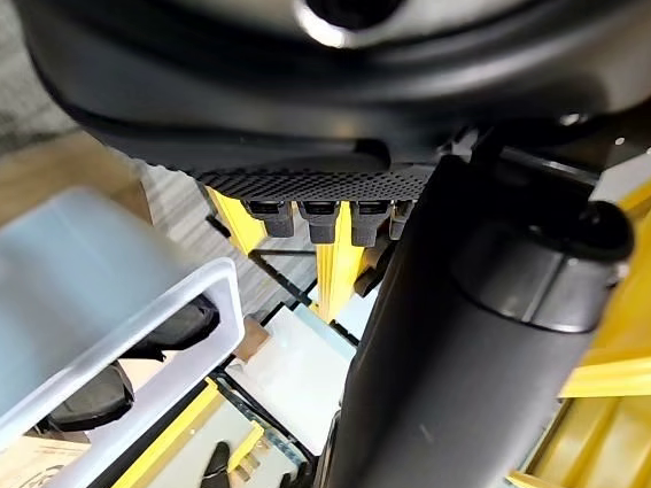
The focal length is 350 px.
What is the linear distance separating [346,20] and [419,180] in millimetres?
45

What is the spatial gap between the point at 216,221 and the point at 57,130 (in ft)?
1.77

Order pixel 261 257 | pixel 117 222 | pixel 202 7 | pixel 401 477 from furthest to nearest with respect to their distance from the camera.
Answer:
pixel 261 257, pixel 117 222, pixel 401 477, pixel 202 7

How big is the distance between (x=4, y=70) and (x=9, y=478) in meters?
0.66

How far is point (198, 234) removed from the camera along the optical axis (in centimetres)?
125.5

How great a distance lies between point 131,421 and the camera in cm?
74.3

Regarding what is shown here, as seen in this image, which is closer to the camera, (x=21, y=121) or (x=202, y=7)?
(x=202, y=7)

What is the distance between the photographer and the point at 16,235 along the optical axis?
0.56 meters

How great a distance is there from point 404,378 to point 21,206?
755 mm

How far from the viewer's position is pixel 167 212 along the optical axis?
1.07 m

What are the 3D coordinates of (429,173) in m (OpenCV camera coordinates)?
(0.023, -0.015, 0.076)

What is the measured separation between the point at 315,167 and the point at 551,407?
0.06 m

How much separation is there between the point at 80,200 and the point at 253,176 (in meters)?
0.66

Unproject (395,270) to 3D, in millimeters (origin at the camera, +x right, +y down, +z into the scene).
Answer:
(13, 5, 62)

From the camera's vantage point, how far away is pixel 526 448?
0.06 metres

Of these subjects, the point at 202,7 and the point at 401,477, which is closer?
the point at 202,7

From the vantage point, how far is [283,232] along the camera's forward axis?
157 millimetres

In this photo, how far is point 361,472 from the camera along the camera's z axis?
7.1 cm

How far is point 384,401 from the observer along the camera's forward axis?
63mm

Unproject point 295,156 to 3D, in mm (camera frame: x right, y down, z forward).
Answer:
(-5, -15, 63)

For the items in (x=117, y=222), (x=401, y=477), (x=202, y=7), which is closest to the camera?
(x=202, y=7)

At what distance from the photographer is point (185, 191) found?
107.2 cm

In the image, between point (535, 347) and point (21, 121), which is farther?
point (21, 121)
